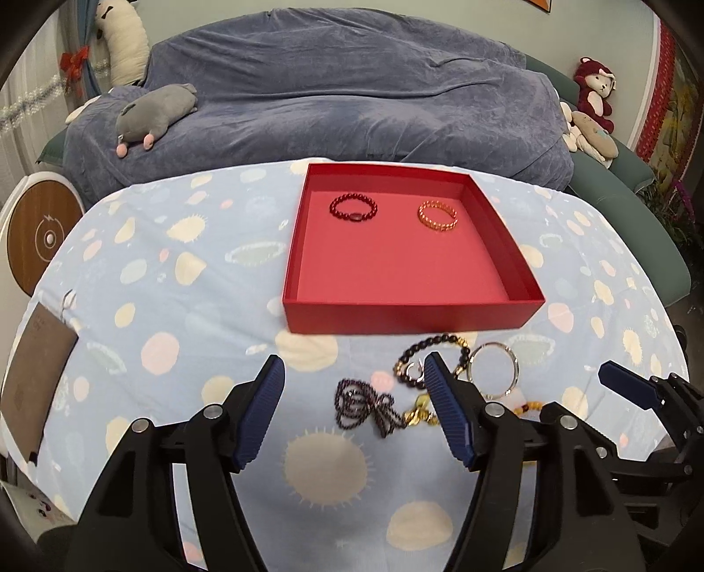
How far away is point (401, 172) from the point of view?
1.194 ft

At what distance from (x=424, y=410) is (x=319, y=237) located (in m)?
0.22

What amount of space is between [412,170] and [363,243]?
5.64 inches

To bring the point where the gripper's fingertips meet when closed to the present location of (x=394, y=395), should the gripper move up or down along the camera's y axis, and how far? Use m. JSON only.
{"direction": "down", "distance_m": 0.055}

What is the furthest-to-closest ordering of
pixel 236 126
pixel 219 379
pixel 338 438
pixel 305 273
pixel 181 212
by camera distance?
pixel 236 126, pixel 181 212, pixel 305 273, pixel 219 379, pixel 338 438

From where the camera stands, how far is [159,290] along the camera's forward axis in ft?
0.84

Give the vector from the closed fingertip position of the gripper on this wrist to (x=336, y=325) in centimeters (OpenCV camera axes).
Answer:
(-1.3, -0.1, 9.4)

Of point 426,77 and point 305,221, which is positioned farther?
point 426,77

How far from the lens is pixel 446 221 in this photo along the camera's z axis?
358 mm

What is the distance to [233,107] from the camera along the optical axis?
89.9 cm

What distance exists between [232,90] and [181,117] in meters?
0.29

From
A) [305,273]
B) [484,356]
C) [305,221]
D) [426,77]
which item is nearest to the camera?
[484,356]

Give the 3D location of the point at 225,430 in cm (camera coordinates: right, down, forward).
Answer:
(-3.9, 4.4, 6.8)

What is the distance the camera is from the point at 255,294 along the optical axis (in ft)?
0.86

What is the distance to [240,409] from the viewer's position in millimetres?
76

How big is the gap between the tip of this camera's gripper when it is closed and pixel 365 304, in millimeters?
75

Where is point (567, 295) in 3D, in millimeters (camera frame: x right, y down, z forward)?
(295, 14, 286)

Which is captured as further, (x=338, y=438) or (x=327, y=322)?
(x=327, y=322)

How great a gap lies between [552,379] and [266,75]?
1373 millimetres

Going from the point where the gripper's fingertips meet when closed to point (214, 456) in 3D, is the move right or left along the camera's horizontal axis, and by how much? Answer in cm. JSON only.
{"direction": "left", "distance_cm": 3.6}

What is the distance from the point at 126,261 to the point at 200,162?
24.55 inches

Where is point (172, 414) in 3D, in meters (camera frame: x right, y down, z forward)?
(-0.154, 0.110, 0.174)

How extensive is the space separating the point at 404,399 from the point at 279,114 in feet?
3.09

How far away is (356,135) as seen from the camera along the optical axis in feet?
2.55

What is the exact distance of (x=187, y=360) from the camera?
0.688 feet

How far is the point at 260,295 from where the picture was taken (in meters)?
0.26

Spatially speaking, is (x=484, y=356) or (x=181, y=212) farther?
(x=181, y=212)
